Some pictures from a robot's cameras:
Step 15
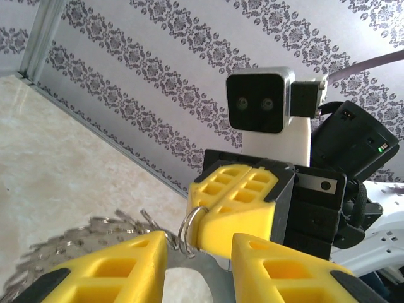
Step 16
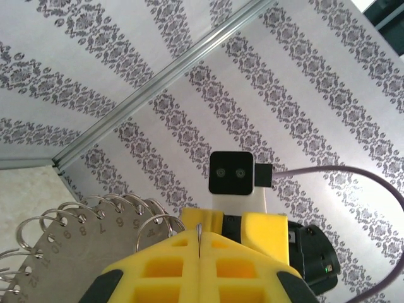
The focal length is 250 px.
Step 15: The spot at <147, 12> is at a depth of 60.2 cm.
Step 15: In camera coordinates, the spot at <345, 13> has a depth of 52.8 cm.
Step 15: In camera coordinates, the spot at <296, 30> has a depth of 55.7 cm.
